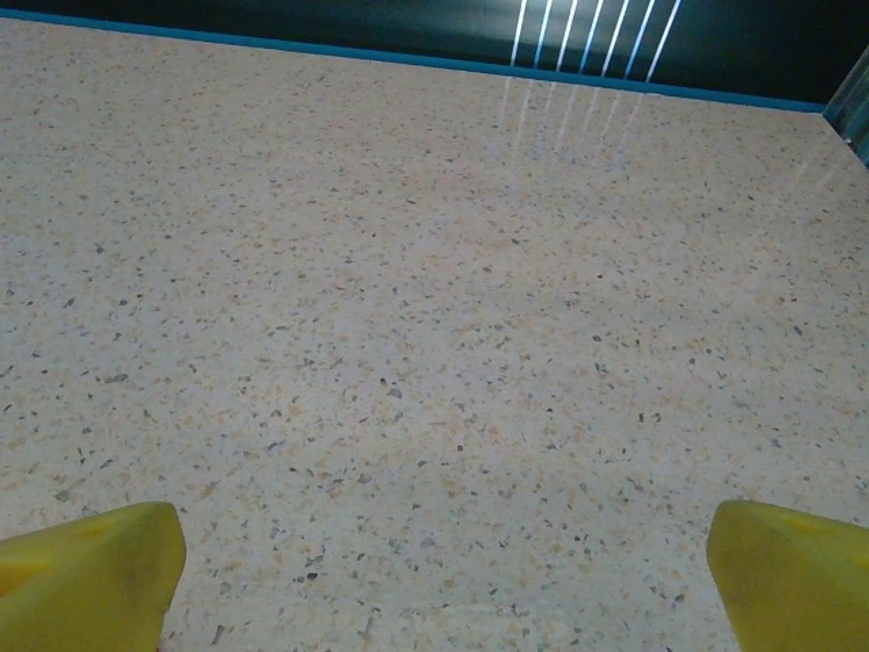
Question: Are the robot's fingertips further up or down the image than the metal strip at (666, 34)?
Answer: down

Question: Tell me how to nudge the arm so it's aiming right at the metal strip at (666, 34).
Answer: right by 170 millimetres, up by 98 millimetres

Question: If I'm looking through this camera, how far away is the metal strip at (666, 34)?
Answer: around 397 millimetres

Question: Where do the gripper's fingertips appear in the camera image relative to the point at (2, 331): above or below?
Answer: below

